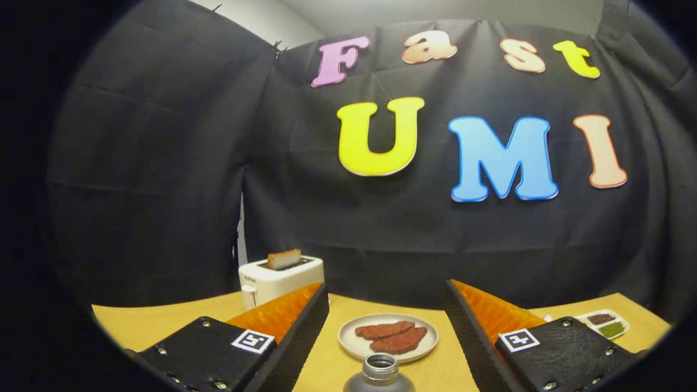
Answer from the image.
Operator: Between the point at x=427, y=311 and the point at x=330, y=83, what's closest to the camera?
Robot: point at x=427, y=311
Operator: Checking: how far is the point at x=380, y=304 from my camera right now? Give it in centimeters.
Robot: 58.2
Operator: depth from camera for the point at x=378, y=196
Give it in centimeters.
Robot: 73.0
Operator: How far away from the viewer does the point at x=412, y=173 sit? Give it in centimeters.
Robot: 68.5
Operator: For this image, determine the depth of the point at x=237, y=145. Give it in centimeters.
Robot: 108.4
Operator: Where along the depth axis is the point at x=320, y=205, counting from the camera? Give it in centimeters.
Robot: 83.8
